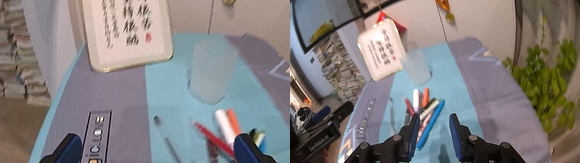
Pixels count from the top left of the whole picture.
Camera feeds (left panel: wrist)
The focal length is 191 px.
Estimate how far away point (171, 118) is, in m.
0.308
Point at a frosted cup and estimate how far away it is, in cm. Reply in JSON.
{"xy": [211, 72], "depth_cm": 29.7}
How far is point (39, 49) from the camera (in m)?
0.723
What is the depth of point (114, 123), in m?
0.295
